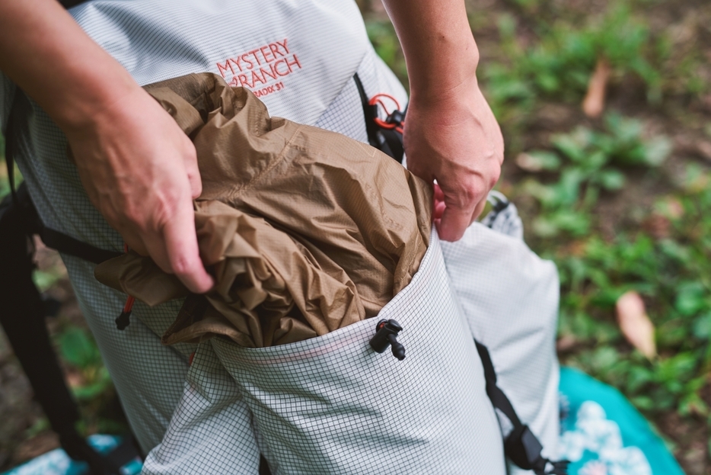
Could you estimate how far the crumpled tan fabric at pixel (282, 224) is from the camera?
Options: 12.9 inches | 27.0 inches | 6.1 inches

27.0 inches

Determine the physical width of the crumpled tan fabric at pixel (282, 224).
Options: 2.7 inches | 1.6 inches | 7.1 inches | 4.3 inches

7.1 inches

